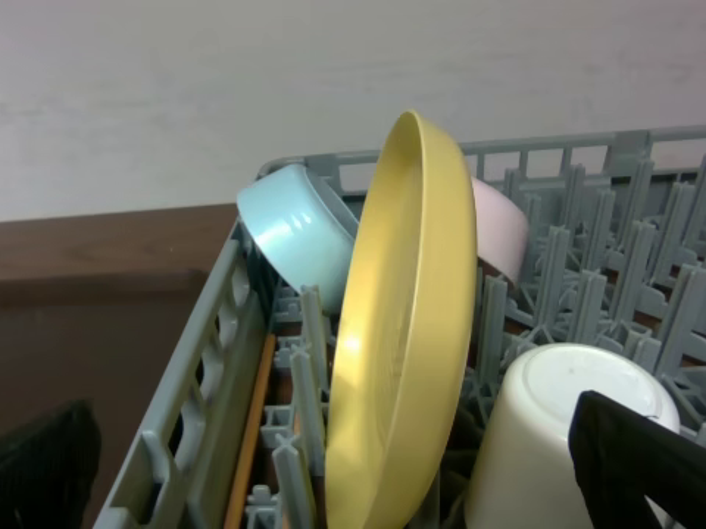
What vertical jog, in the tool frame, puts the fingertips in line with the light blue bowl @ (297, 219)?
3.3 centimetres down
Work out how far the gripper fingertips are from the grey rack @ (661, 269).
40.2 centimetres
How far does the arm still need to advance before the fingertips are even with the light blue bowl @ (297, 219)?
22.3 centimetres
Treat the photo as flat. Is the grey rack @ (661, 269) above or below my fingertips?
Above
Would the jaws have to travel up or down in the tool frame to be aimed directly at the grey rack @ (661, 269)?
Down
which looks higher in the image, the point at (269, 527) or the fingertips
The fingertips
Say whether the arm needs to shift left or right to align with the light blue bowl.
Left
